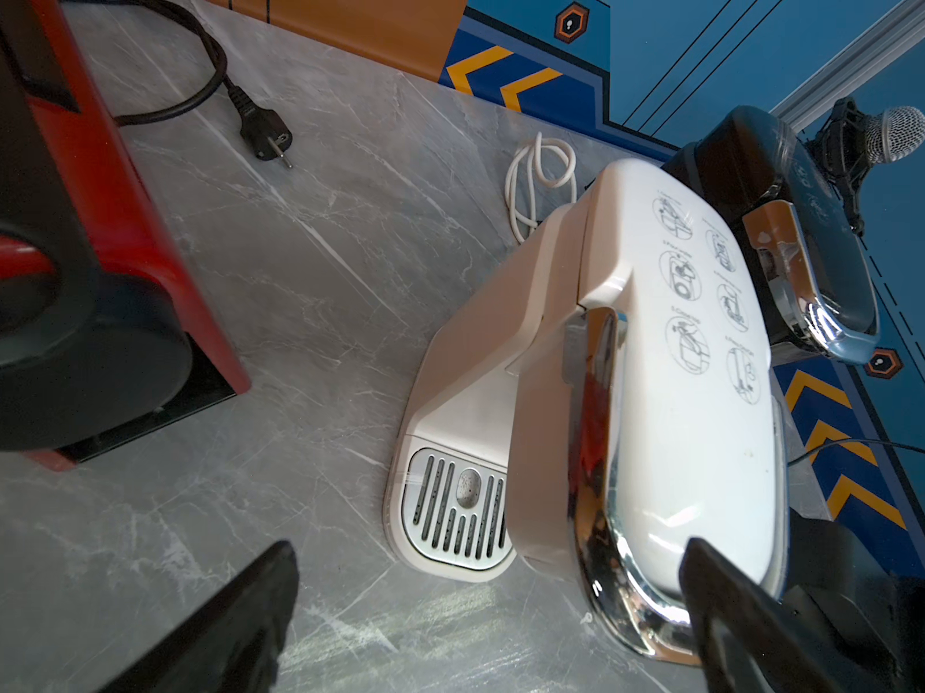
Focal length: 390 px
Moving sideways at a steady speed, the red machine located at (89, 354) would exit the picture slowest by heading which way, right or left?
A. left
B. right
B
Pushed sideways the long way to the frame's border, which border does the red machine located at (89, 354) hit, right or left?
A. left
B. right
B
